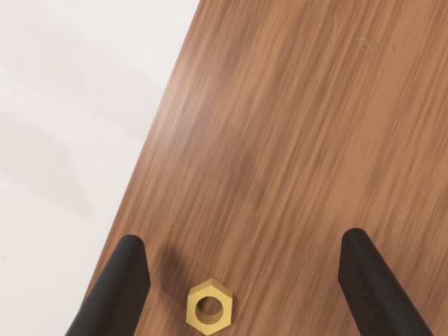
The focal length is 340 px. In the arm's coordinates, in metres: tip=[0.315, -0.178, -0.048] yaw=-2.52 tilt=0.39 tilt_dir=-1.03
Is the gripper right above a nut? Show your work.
Nut: at (205, 319)
Where the gripper would land: (241, 244)
Gap right in the image ≈ -0.014 m
Gap up in the image ≈ -0.027 m
Image right, in the arm's axes = (cos(yaw), sin(yaw)) = (cos(-2.52), sin(-2.52)) = (-0.813, -0.582)
Image up, in the arm's axes = (-sin(yaw), cos(yaw)) = (0.582, -0.813)
Move = gap right × image right + gap up × image up = -0.014 × (-0.813, -0.582) + (-0.027) × (0.582, -0.813) = (-0.004, 0.030) m
New position = tip + move = (0.315, -0.178) + (-0.004, 0.030) = (0.311, -0.148) m
Distance to move = √((-0.004)² + 0.030²) = 0.030 m
Lined up (within 0.02 m)? 0.030 ≥ 0.02, so no
